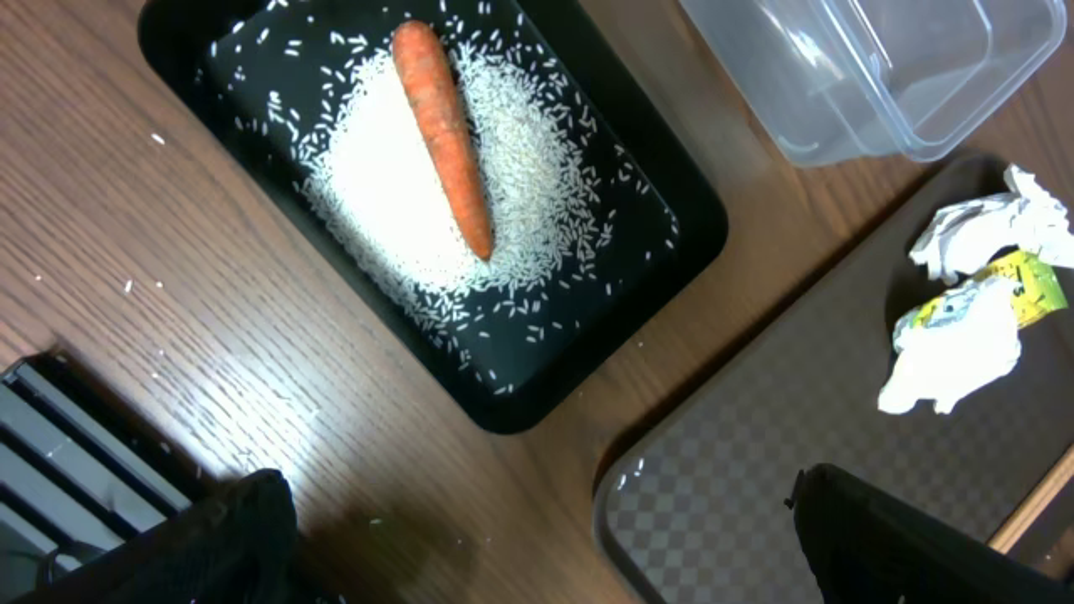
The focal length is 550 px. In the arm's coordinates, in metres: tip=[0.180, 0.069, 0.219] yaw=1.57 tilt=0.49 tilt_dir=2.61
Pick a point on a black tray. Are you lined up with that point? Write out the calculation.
Black tray: at (673, 198)
Spot straight below the gripper: (437, 347)
Offset right in the picture ≈ 0.143 m
Offset up in the picture ≈ 0.091 m
Picture right, in the arm's axes = (cos(yaw), sin(yaw)) = (cos(1.57), sin(1.57)) = (0.001, 1.000)
Picture up, in the arm's axes = (-sin(yaw), cos(yaw)) = (-1.000, 0.001)
Move = offset right × picture right + offset up × picture up = 0.143 × (0.001, 1.000) + 0.091 × (-1.000, 0.001) = (-0.091, 0.143) m
Target = tip + move = (0.180, 0.069) + (-0.091, 0.143) = (0.089, 0.212) m
Distance to move = √((-0.091)² + 0.143²) = 0.169 m
Lined up (within 0.02 m)? 0.169 ≥ 0.02, so no
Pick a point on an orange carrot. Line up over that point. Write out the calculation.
Orange carrot: at (420, 56)
Spot straight below the gripper: (437, 347)
Offset right in the picture ≈ -0.012 m
Offset up in the picture ≈ 0.154 m
Picture right, in the arm's axes = (cos(yaw), sin(yaw)) = (cos(1.57), sin(1.57)) = (0.001, 1.000)
Picture up, in the arm's axes = (-sin(yaw), cos(yaw)) = (-1.000, 0.001)
Move = offset right × picture right + offset up × picture up = -0.012 × (0.001, 1.000) + 0.154 × (-1.000, 0.001) = (-0.154, -0.012) m
Target = tip + move = (0.180, 0.069) + (-0.154, -0.012) = (0.026, 0.057) m
Distance to move = √((-0.154)² + (-0.012)²) = 0.154 m
Lined up before moving (within 0.02 m)? 0.154 ≥ 0.02, so no
